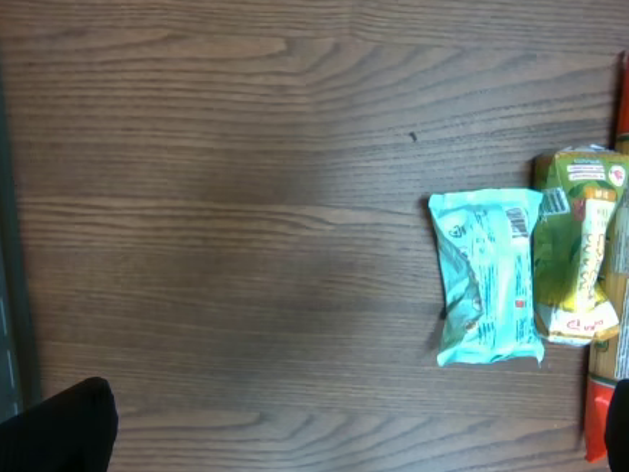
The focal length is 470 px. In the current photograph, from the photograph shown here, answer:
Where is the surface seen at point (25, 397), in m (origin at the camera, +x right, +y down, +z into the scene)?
(-0.213, 0.120, 0.362)

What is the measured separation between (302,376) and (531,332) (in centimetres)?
17.4

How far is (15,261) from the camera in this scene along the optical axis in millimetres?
368

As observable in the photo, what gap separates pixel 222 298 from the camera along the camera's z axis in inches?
14.40

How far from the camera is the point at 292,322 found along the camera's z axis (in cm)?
36.4

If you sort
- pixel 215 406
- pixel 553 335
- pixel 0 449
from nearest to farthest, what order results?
pixel 0 449
pixel 553 335
pixel 215 406

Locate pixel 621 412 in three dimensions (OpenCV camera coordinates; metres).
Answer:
(0.057, 0.033, 0.082)

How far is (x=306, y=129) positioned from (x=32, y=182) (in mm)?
210

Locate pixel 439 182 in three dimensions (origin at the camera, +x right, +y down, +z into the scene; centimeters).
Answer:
(9.5, -4.1, 34.9)

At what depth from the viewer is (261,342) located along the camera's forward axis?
0.366 metres

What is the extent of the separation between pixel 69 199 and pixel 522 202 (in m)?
0.336

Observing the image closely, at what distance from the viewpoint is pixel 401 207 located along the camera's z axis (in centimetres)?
35.2

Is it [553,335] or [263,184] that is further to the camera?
[263,184]

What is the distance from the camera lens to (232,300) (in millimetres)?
365

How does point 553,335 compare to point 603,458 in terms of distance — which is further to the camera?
point 603,458

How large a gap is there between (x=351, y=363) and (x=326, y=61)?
229mm

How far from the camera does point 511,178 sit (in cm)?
34.5

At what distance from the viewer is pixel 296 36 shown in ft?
1.146

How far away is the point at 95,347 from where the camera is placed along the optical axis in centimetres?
37.5

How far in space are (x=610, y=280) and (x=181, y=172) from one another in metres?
0.326

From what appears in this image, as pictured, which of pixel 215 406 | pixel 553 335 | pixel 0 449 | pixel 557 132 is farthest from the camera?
pixel 215 406

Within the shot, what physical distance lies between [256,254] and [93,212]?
12.7cm
